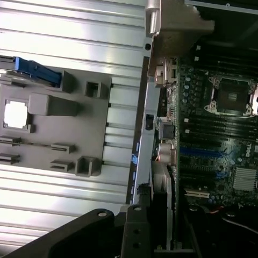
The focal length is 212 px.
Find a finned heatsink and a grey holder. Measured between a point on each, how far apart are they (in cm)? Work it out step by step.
Finned heatsink: pixel (245, 178), depth ≈ 41.8 cm
Grey holder: pixel (48, 129), depth ≈ 42.6 cm
Difference across the image ≈ 40.7 cm
Depth difference = 42.6 - 41.8 = 0.8 cm
Total distance = sqrt(difference across the image^2 + depth difference^2) = sqrt(40.7^2 + 0.8^2) = 40.7 cm
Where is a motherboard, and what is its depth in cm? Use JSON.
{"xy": [235, 146], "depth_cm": 41.8}
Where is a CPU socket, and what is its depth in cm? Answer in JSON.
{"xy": [231, 97], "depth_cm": 40.9}
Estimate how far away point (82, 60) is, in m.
0.423
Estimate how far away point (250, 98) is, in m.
0.406
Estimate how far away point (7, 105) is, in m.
0.406
